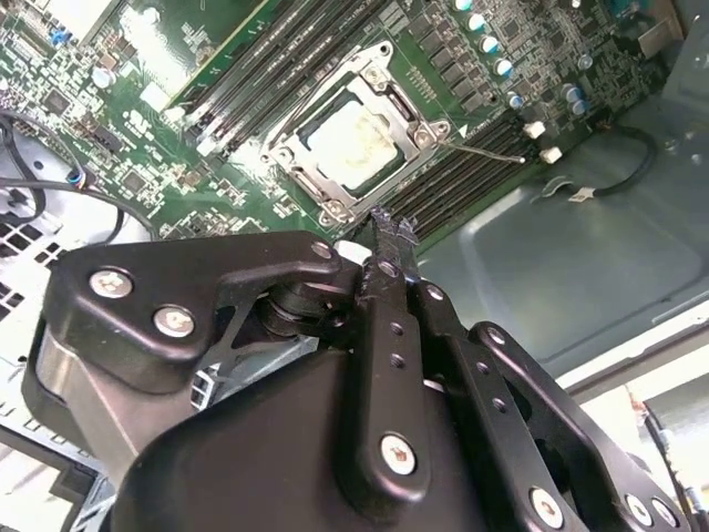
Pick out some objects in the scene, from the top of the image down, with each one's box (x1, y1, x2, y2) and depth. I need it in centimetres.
green motherboard: [0, 0, 667, 245], 25.2 cm
black cable: [559, 124, 659, 197], 21.9 cm
black cable: [0, 178, 158, 241], 27.8 cm

